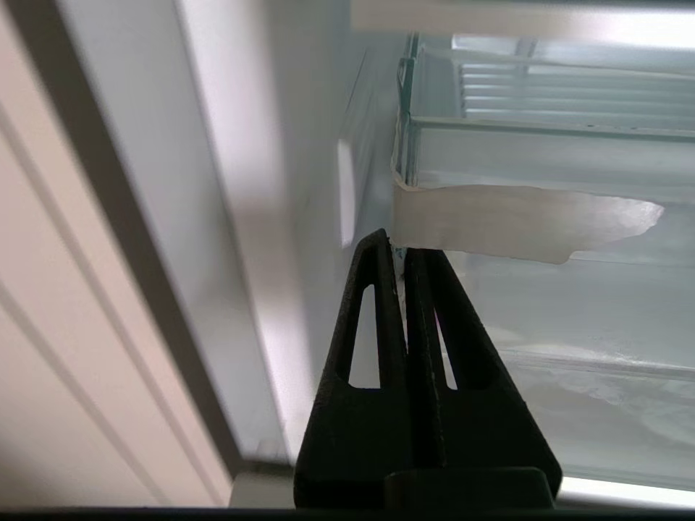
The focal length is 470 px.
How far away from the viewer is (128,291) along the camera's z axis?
21.2 cm

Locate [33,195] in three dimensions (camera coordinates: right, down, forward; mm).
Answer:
(-116, -24, 175)

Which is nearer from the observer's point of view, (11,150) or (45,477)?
(11,150)

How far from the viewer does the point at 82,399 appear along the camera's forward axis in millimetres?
283

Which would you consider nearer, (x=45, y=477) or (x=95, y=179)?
(x=95, y=179)

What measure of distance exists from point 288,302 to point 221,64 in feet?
0.287

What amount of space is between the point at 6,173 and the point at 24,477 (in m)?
0.357

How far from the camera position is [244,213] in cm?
14.9

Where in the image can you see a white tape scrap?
(516, 221)

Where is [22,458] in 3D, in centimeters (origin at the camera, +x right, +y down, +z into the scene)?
(-25.8, 15.7, 37.4)

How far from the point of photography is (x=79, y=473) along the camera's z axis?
377 millimetres

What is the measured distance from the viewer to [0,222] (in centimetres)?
18.6

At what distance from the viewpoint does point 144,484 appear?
370 millimetres

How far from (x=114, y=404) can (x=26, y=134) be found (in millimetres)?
181

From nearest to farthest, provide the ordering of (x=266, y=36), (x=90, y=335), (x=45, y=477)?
1. (x=266, y=36)
2. (x=90, y=335)
3. (x=45, y=477)

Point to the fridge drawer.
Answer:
(616, 304)

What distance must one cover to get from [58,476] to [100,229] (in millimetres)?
315

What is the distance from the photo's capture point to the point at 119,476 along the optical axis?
14.52 inches

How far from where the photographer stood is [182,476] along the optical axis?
34.8 cm
